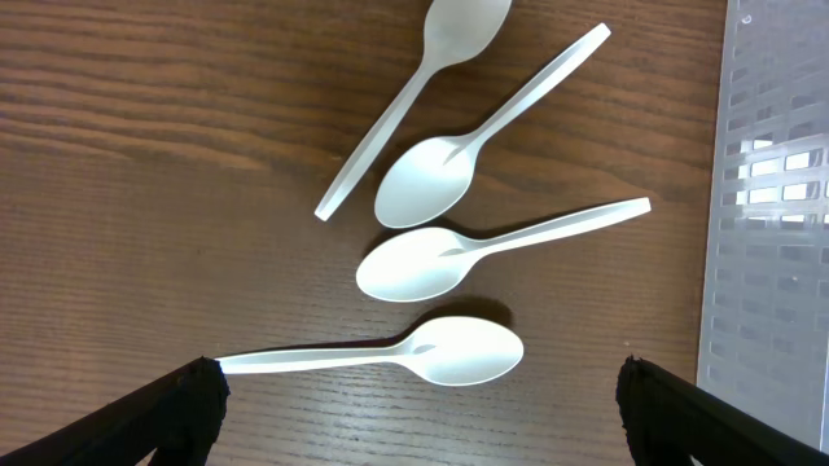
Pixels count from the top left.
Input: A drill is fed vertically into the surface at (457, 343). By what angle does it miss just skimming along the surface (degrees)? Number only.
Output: 80
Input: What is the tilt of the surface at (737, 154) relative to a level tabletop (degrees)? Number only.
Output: 83
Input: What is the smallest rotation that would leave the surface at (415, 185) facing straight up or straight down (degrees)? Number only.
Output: 8
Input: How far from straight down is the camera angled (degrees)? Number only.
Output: 2
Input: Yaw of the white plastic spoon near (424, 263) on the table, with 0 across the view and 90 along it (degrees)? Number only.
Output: 14
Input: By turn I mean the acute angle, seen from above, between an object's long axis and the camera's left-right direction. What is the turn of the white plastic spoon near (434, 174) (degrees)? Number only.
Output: 45
